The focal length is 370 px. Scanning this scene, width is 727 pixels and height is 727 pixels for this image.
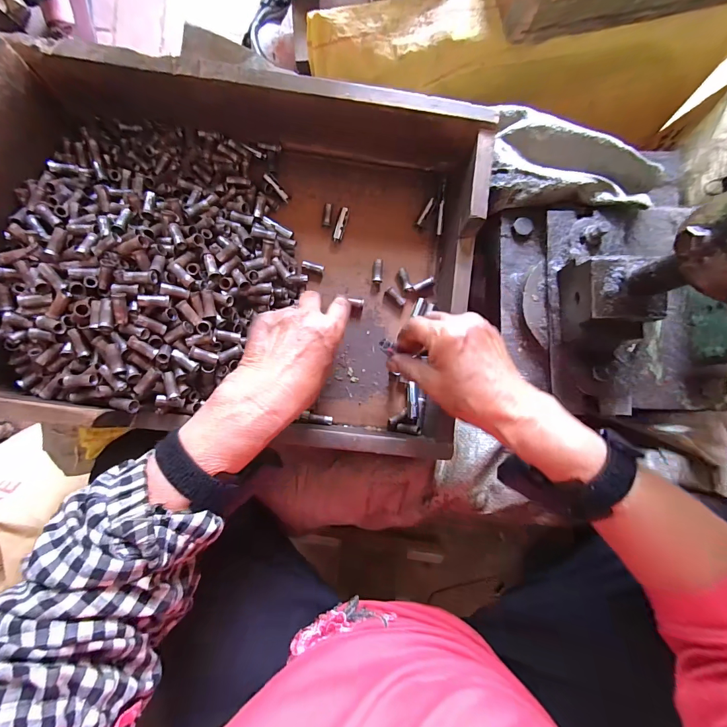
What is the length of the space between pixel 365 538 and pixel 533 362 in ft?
1.587

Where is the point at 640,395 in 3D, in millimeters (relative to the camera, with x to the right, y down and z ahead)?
(277, 32, 391)

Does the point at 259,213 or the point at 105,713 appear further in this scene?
the point at 259,213

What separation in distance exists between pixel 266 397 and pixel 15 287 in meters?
0.255

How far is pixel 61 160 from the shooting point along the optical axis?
1.183ft

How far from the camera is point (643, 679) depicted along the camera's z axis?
0.330m

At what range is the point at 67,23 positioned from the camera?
785 mm

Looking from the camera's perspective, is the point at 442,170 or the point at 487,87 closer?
the point at 442,170

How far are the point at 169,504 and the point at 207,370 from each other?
0.122 meters

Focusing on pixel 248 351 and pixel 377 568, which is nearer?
pixel 248 351

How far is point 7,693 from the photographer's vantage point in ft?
0.661

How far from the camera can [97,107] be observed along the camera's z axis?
1.253 feet

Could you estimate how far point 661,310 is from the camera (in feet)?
1.034

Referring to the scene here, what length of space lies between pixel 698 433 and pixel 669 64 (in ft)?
1.652

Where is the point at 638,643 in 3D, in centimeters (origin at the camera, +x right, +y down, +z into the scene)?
(23.4, 24.0, 33.8)

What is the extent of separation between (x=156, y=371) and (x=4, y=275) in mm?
154

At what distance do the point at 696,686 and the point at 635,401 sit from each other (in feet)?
0.735

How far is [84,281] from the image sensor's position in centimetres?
31.1

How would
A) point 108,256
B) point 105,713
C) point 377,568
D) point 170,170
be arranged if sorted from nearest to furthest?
point 105,713, point 108,256, point 170,170, point 377,568

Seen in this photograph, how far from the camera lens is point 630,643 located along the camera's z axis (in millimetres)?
343

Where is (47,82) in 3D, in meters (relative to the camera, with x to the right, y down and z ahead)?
(-0.304, -0.270, 0.340)

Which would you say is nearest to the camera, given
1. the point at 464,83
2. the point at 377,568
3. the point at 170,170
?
the point at 170,170

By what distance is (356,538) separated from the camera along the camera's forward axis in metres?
0.699
